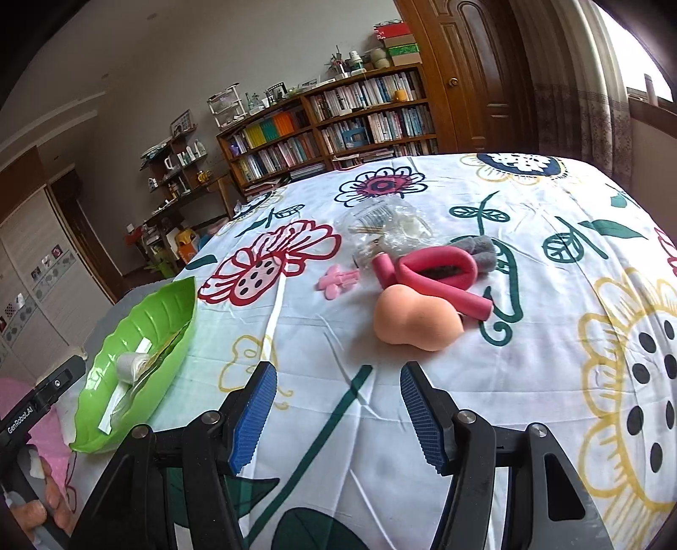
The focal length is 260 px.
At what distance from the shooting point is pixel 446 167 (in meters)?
0.362

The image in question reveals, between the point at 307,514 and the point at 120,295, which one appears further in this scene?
the point at 120,295

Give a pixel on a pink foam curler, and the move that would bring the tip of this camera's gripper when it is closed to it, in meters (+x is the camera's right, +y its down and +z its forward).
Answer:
[432, 271], offset (0.066, -0.056, 0.053)

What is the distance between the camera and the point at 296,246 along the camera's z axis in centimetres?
31.1

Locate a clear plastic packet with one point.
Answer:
(389, 224)

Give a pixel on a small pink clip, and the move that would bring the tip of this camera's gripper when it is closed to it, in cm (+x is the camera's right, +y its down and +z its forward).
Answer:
(337, 281), offset (-0.5, -5.2, 10.9)

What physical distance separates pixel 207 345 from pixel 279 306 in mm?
86

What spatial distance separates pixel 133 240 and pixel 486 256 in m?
3.972

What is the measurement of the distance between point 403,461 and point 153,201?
3431mm

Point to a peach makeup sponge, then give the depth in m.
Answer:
(417,317), 0.149 m

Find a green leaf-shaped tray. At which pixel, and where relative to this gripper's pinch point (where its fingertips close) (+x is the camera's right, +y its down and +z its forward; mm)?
(169,309), offset (-222, -22, 156)

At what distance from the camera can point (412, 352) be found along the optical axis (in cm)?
16.5

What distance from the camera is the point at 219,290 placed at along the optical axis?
0.306 m

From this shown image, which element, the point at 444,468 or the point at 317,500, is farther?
the point at 317,500

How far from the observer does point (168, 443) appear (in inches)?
2.40

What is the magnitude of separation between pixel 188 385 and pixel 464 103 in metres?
2.059

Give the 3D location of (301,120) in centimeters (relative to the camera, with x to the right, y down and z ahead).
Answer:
(-28.7, -128.1, 154.4)

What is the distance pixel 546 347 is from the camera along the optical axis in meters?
0.128

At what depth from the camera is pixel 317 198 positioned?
419 millimetres

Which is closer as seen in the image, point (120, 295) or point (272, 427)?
point (272, 427)

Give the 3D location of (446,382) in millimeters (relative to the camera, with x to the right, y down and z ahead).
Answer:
(63, 50, 142)

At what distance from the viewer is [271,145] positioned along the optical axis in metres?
1.719
